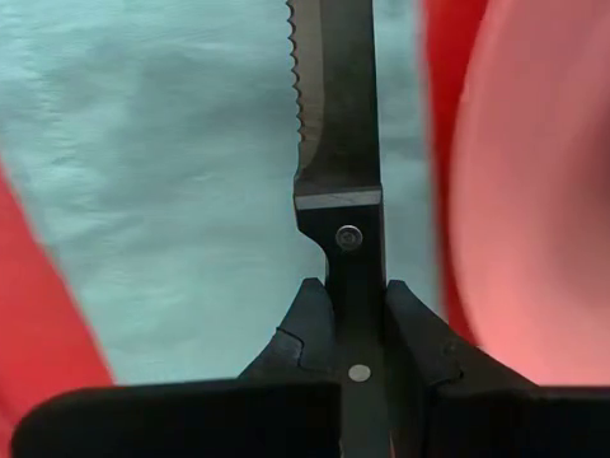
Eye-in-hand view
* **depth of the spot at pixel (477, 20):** 12 centimeters
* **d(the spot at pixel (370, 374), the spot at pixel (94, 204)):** 9 centimeters
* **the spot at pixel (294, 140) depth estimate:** 12 centimeters
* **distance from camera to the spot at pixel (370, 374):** 10 centimeters
